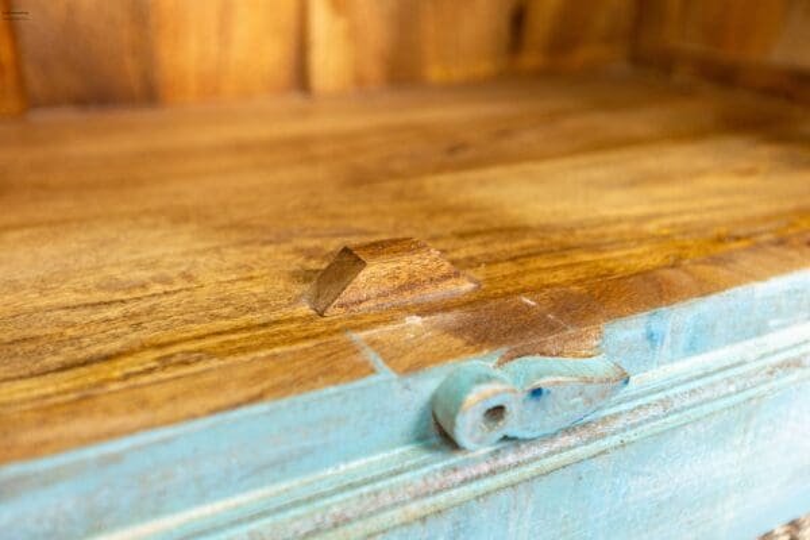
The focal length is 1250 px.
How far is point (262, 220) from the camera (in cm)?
47.2
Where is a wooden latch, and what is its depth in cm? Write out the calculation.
Position in the image: (523, 397)
Edge pixels: (434, 415), (628, 377)
Size in pixels = sqrt((628 - 434)**2 + (415 - 377)**2) = 198 px
Actual size ~ 5.8 cm
Distance = focal length * actual size / size in pixels = 1250 * 5.8 / 198 = 36.6 cm
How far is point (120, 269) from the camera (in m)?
0.423
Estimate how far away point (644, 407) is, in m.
0.400
